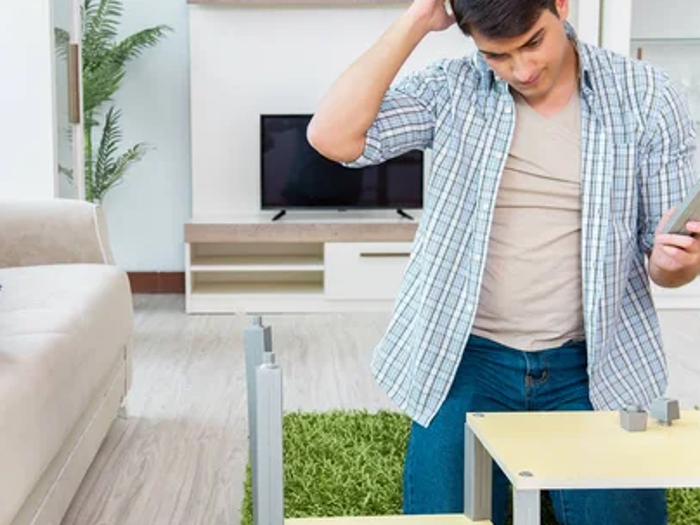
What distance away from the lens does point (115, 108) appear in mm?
4831

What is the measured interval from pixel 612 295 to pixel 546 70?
0.40 m

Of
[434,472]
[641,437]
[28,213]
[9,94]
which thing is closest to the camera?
[641,437]

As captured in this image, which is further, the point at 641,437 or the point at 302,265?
the point at 302,265

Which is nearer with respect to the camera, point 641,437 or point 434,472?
point 641,437

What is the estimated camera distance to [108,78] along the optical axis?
175 inches

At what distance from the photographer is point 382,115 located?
5.36ft

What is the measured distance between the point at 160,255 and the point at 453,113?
351 cm

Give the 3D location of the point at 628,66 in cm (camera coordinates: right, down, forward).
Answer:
(47, -33, 167)

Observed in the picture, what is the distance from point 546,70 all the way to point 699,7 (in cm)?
363

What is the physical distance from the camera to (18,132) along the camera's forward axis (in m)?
3.10

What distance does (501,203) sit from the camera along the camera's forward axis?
1.69 meters

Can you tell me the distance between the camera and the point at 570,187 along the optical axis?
66.1 inches

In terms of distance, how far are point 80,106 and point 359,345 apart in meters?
1.41

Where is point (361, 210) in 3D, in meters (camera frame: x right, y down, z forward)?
(0.05, -0.25, 4.78)

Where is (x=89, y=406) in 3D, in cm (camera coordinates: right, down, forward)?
(-60, 33, 220)

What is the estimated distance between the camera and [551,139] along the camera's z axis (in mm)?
1679

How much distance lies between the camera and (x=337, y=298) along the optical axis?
4.53 meters

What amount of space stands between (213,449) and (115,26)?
2.89 m

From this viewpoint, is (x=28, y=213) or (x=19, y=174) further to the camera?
(x=19, y=174)

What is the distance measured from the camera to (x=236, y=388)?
3.15m

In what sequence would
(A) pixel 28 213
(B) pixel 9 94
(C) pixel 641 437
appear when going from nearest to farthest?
1. (C) pixel 641 437
2. (A) pixel 28 213
3. (B) pixel 9 94

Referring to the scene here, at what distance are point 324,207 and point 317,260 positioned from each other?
27cm
